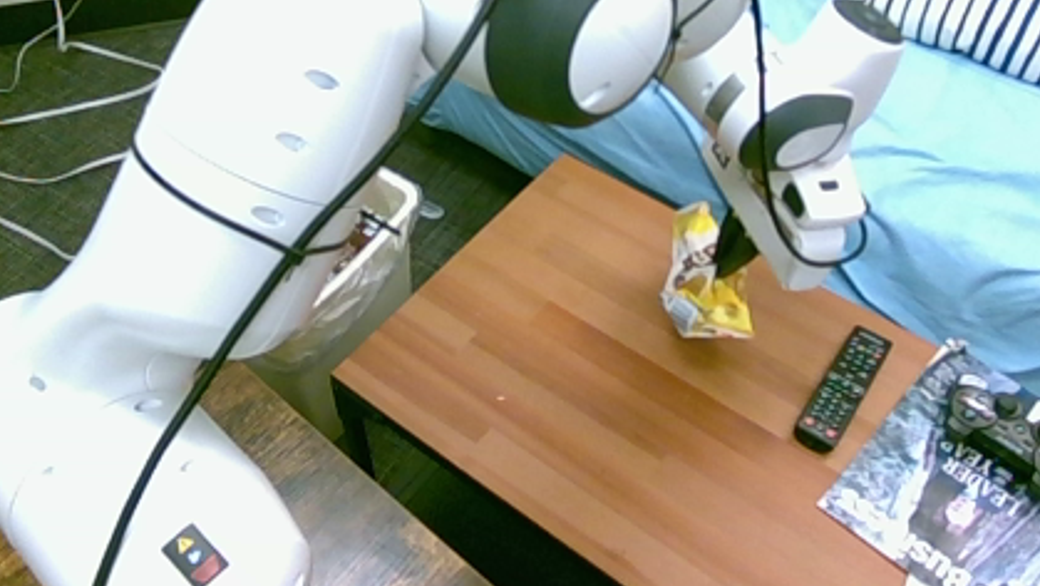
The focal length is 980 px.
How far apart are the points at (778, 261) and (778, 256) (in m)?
0.005
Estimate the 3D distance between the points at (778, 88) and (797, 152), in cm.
6.1
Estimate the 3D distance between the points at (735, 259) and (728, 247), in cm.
1.8
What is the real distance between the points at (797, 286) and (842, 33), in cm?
24.6
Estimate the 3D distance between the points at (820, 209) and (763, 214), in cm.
8.6
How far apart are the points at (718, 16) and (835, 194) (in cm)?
35.2
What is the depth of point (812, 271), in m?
0.893
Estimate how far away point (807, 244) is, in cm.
86.9
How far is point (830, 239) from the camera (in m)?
0.876
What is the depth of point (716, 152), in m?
1.006
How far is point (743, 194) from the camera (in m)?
0.965
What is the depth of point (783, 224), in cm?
91.1
